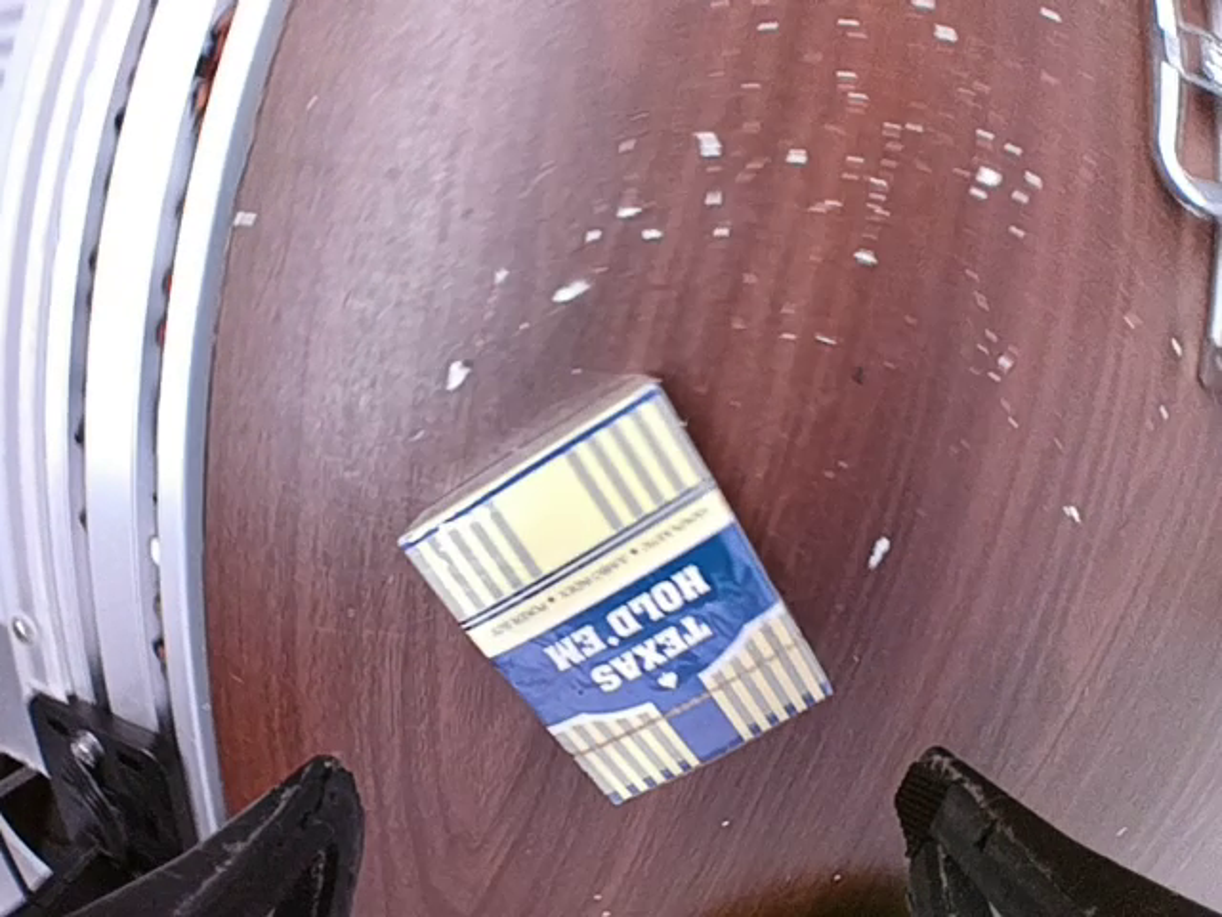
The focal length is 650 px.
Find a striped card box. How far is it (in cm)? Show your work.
Location: (596, 564)
Edges: (502, 674), (741, 530)
Apparent size = sqrt((741 - 502)**2 + (674 - 530)**2) = 279 px
Real size ~ 6.4 cm
Depth = focal length * real size / apparent size = 650 * 6.4 / 279 = 14.9 cm
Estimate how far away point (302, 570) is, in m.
0.158
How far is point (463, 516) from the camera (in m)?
0.135
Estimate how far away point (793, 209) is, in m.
0.141
